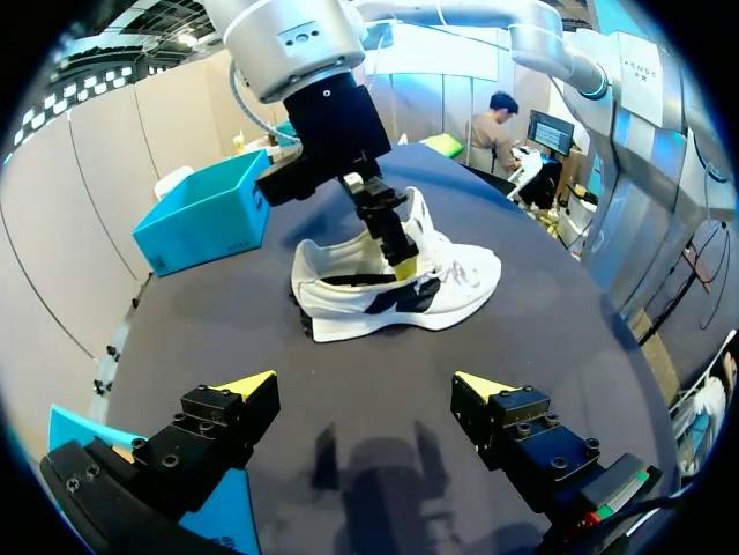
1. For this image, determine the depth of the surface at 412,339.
About 30.2 centimetres.
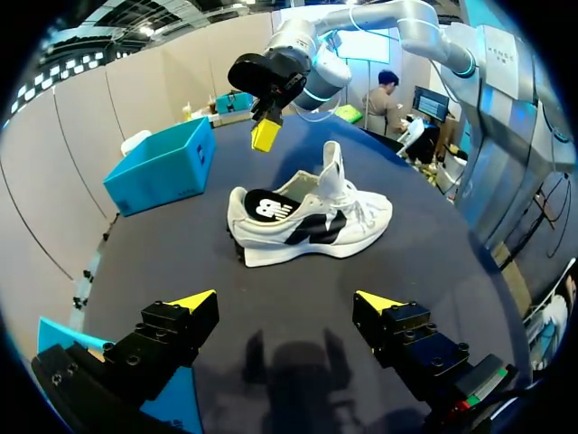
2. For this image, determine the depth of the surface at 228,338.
About 22.3 centimetres.
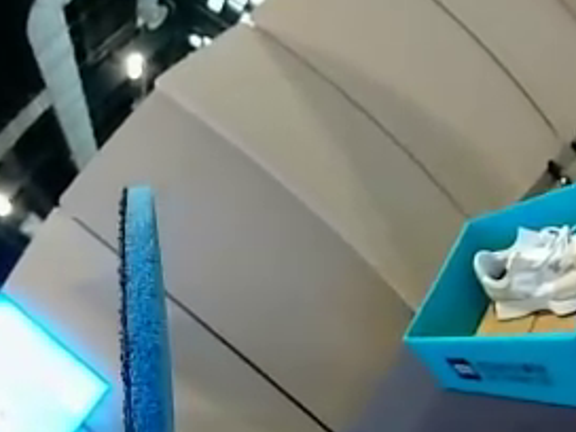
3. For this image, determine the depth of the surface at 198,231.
About 186.5 centimetres.
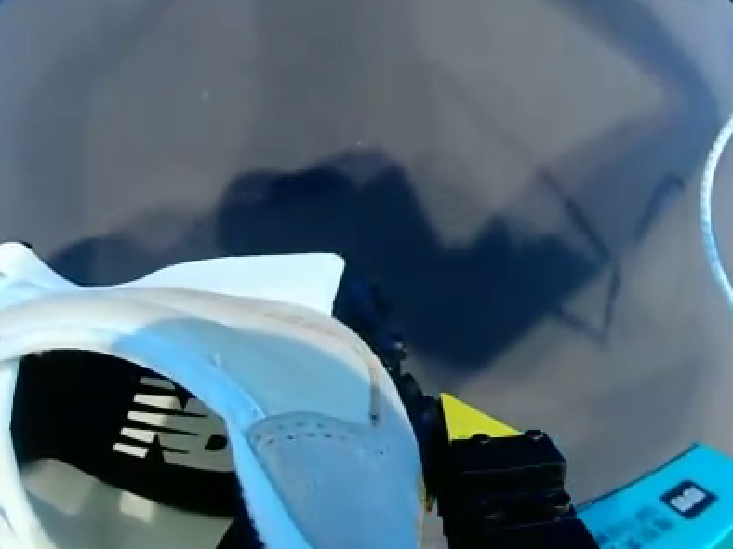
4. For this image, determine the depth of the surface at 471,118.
About 26.2 centimetres.
